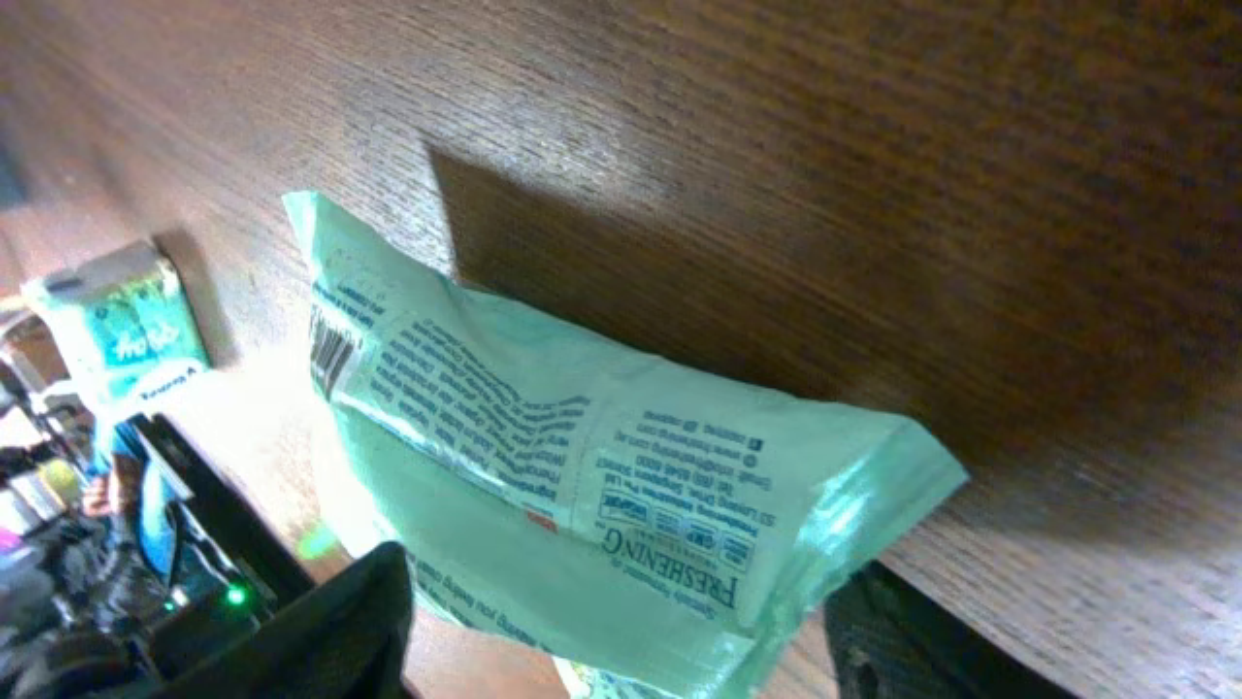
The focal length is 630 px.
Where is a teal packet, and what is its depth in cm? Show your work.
Location: (109, 303)
Edge pixels: (88, 262), (159, 396)
Apparent size = √((159 - 88)² + (396 - 262)²) = 152 px
Physical size ≈ 7.0 cm
Depth = focal length × physical size / apparent size = 630 × 7.0 / 152 = 29.0 cm
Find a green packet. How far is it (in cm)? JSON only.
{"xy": [631, 503], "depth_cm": 9.3}
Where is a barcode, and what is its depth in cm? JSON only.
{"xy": [334, 342], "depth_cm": 12.3}
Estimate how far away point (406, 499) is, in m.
0.11
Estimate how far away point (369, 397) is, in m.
0.12
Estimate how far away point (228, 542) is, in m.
0.47
